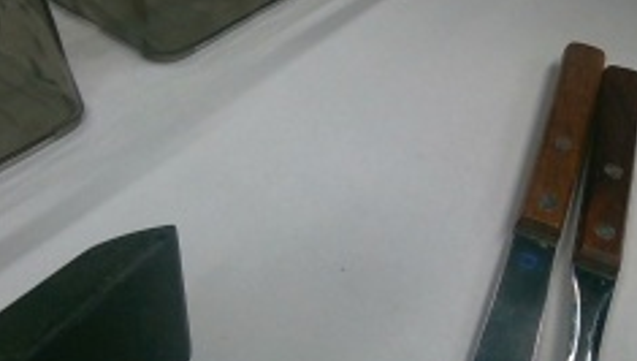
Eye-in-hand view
**In terms of depth, which comes first from the camera: the surface at x=513, y=207 or the wood-handled knife at x=529, y=289?**
The wood-handled knife at x=529, y=289.

**Is the surface at x=432, y=107 more remote from the camera than the surface at x=513, y=25? True or false?**
False.

**Let me know the depth of the surface at x=524, y=240. In millimetres, please.**
Approximately 161mm.

**Which of these two is further from the camera: the surface at x=508, y=329, the surface at x=321, y=85?**
The surface at x=321, y=85.

